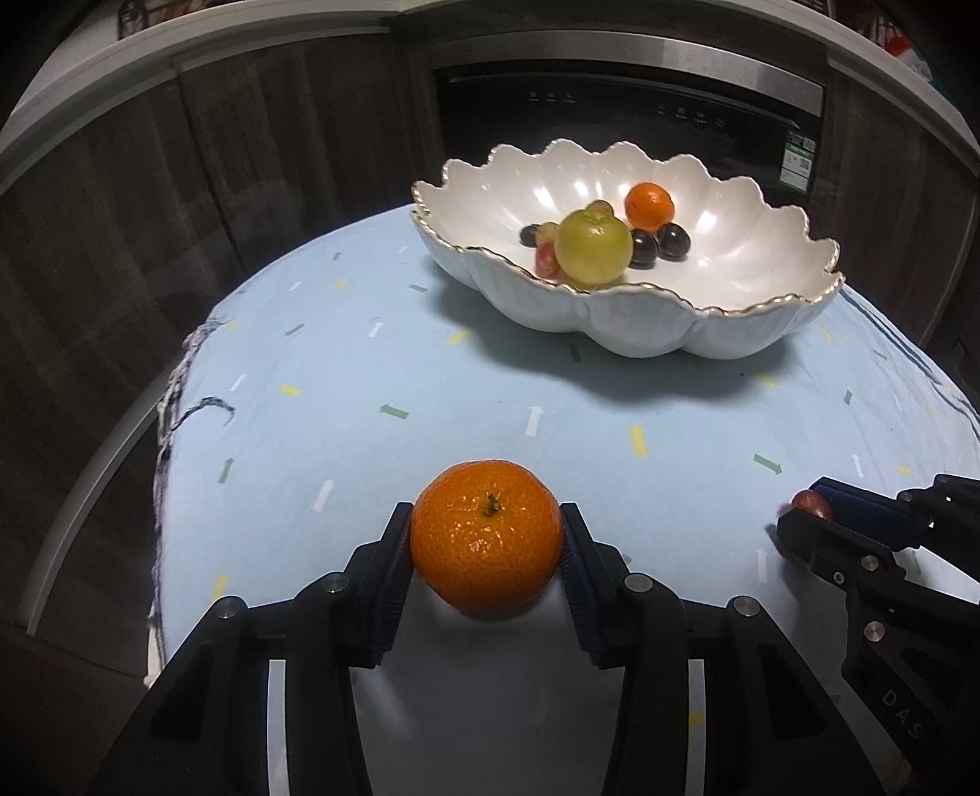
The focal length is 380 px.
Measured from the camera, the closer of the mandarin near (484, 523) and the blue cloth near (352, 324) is the mandarin.
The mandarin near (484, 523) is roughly 4 cm across.
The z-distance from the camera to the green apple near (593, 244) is 19 cm.
